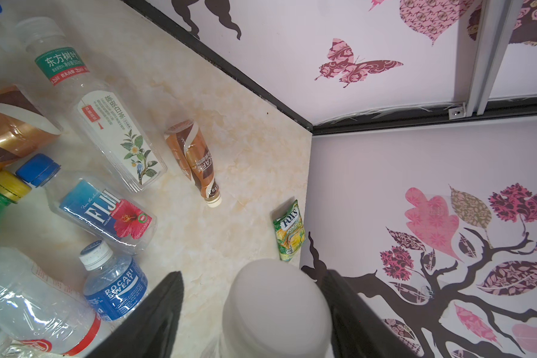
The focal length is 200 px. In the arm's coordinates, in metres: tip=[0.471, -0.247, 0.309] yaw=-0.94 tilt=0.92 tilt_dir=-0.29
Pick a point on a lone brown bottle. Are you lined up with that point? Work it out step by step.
Lone brown bottle: at (200, 162)
Spot straight below the gripper: (249, 285)
Offset right in the picture ~ 0.123 m (measured parallel to the ground, though from here the point appears left of the landing spot)
Offset up in the picture ~ 0.070 m
Picture right, in the arm's axes = (cos(yaw), sin(yaw)) = (cos(-0.94), sin(-0.94)) = (0.590, -0.808)
Picture up, in the arm's axes = (-sin(yaw), cos(yaw)) = (0.808, 0.590)
Move = offset right * picture right + offset up * picture up = 0.123 * (0.590, -0.808) + 0.070 * (0.808, 0.590) = (0.129, -0.058) m
Goal = tip + move = (0.471, -0.247) + (0.129, -0.058) = (0.600, -0.305) m
Distance to move = sqrt(0.129**2 + (-0.058)**2) = 0.141 m
Lined up (within 0.02 m)? 0.141 >= 0.02, so no
